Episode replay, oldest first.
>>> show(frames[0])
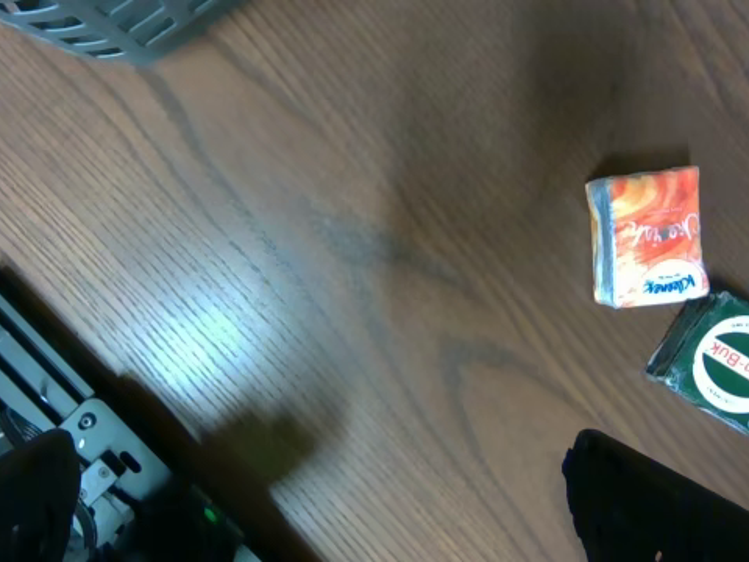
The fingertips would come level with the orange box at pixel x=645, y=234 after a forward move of 0.186 m.
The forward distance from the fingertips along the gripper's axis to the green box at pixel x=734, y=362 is 0.163 m.
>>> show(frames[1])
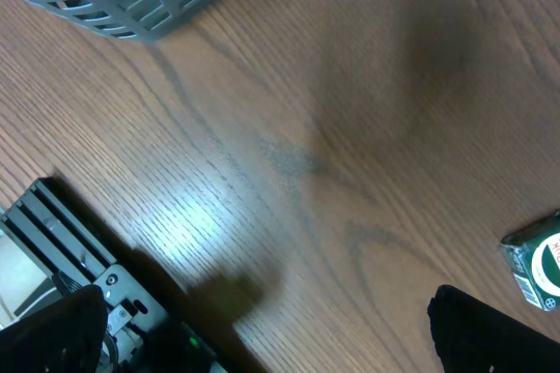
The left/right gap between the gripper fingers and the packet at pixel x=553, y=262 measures 0.246 m to the right.
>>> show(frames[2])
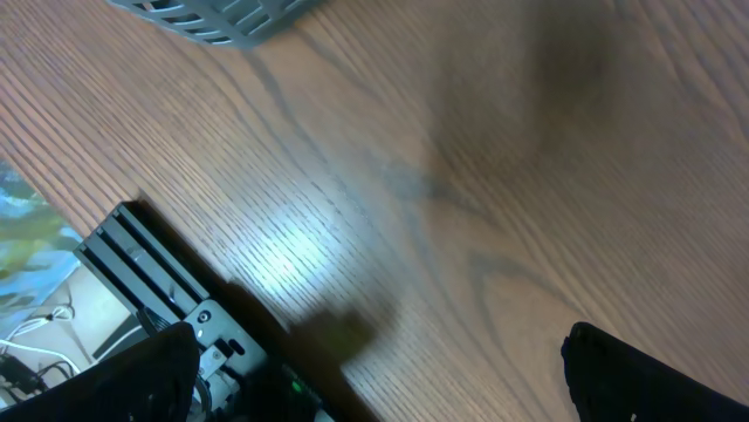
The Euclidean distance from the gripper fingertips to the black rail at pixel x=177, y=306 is 0.273 m.
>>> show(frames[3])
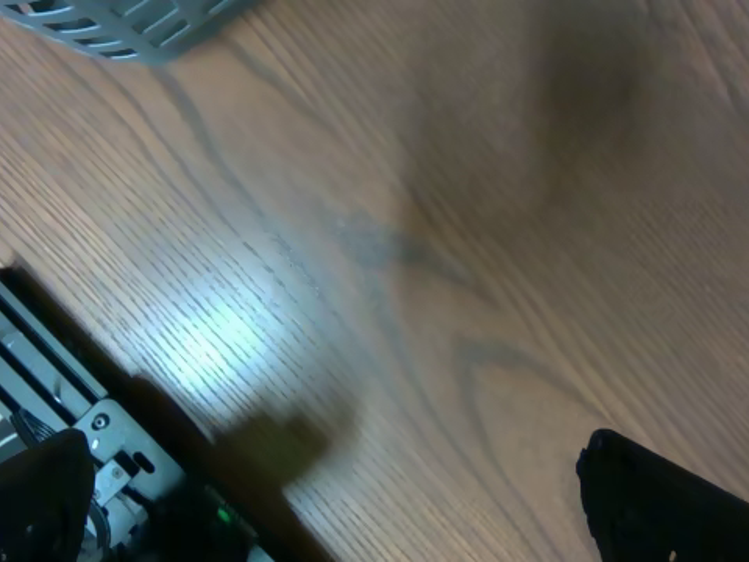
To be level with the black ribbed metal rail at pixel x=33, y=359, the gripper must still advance 0.187 m.
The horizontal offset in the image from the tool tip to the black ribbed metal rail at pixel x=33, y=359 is 0.184 m to the left.
